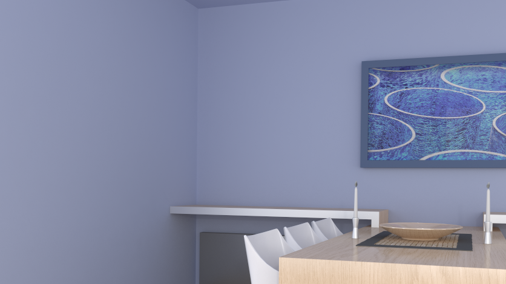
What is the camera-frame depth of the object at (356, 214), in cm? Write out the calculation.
Edges: (355, 182), (355, 238)
Actual size across the view ≈ 34.0 cm
Apparent size = 238 − 182 = 56 px
Focal length ≈ 540 px
Depth = focal length × actual size / apparent size = 540 × 34.0 / 56 = 327.9 cm
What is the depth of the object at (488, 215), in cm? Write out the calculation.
Edges: (488, 183), (488, 244)
Actual size across the view ≈ 34.3 cm
Apparent size = 244 − 183 = 61 px
Depth = focal length × actual size / apparent size = 540 × 34.3 / 61 = 303.6 cm
